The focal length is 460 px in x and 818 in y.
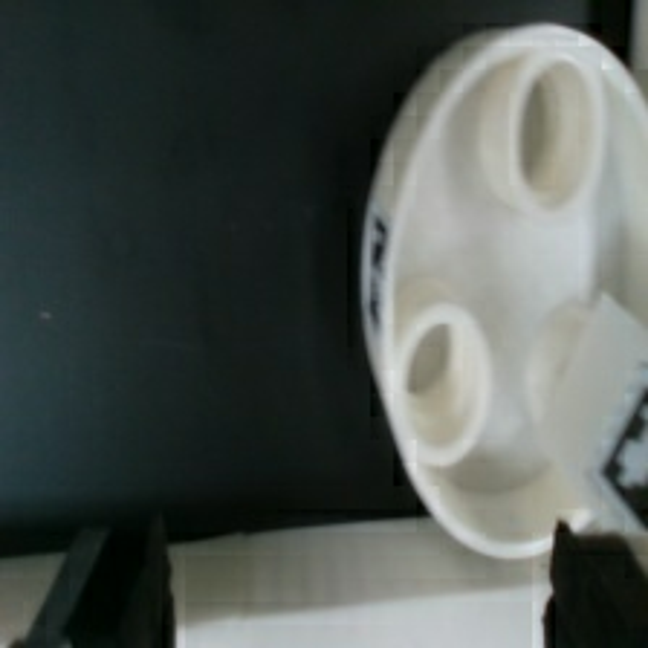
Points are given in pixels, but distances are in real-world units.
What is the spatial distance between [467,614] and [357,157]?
100 mm

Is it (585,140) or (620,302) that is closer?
(585,140)

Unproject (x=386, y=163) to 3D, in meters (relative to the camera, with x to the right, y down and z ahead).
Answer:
(0.020, -0.030, 0.159)

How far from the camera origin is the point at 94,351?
164mm

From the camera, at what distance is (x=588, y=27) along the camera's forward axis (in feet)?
0.546

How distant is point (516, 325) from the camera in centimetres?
17.2

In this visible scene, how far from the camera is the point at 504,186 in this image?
5.99 inches

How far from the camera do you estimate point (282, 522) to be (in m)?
0.184

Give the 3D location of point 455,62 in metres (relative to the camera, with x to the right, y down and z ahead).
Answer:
(0.042, -0.047, 0.150)

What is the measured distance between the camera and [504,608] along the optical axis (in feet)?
0.539

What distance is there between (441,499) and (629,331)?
6.5 centimetres

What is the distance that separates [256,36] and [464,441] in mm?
104

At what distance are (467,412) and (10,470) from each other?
16.4cm

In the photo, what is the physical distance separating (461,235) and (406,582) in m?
0.073

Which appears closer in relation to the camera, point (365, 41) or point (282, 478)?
point (365, 41)

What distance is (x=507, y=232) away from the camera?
0.547 ft

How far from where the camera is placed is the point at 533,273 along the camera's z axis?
170 mm

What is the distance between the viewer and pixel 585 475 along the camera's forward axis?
0.140 metres

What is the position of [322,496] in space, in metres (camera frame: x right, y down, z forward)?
(-0.002, 0.040, 0.184)

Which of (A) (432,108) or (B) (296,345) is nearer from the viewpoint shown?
(A) (432,108)

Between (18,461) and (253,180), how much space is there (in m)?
0.103
